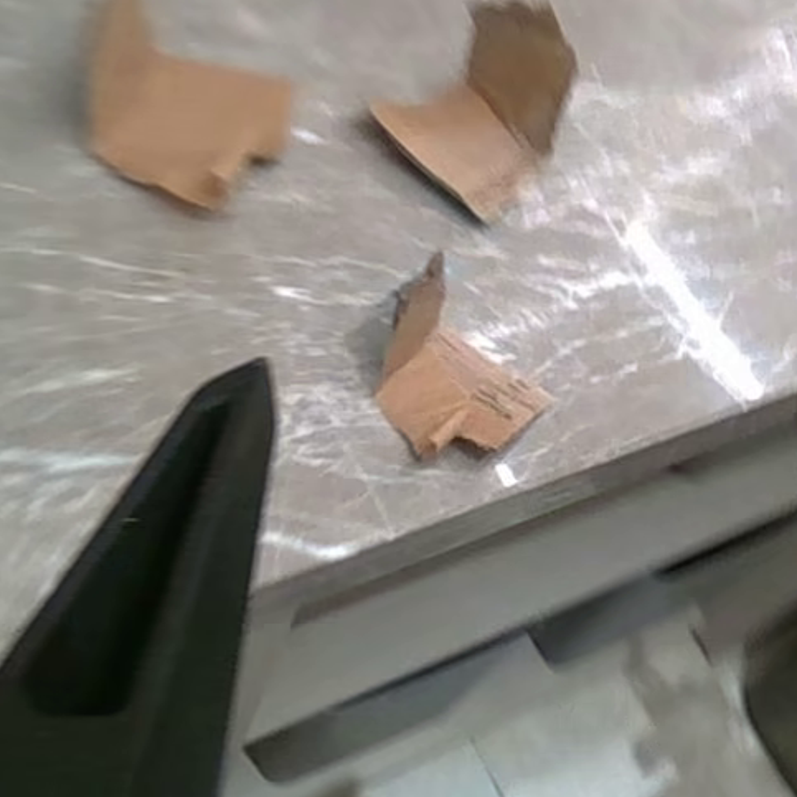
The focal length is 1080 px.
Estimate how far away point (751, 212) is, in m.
0.60
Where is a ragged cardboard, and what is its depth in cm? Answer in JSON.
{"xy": [452, 398], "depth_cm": 46.8}
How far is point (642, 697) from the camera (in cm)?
140.7
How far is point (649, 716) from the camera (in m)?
1.39
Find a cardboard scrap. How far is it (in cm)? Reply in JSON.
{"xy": [188, 117], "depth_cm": 51.8}
